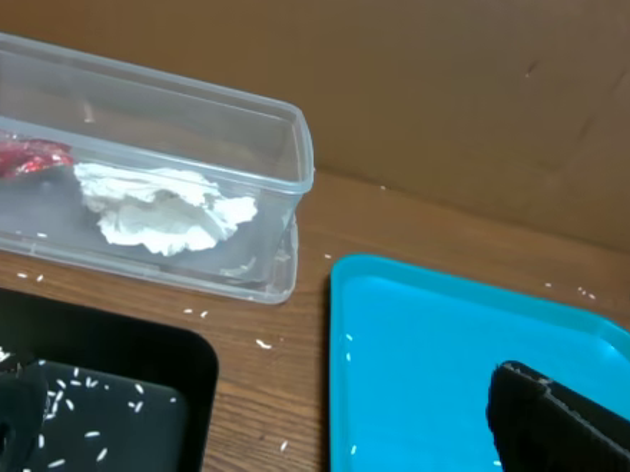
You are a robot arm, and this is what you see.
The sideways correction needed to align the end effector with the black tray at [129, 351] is 3 inches to the left.
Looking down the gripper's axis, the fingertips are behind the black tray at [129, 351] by 5 inches.
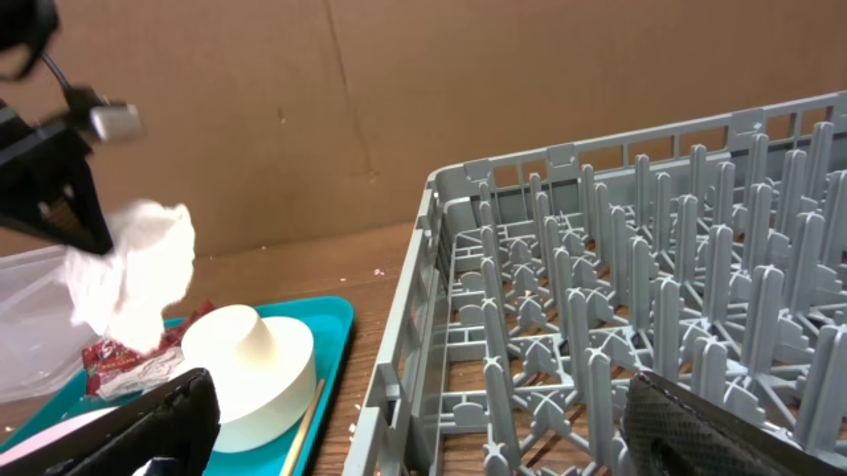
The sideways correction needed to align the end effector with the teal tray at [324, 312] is 4 inches to the left.
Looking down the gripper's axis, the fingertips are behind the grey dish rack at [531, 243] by 14 inches.
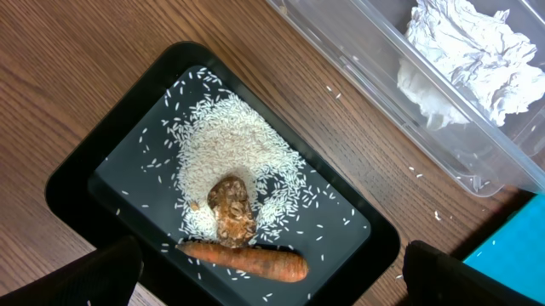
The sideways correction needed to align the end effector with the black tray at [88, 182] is 7 inches to the left.
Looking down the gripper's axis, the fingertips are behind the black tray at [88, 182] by 6 inches.
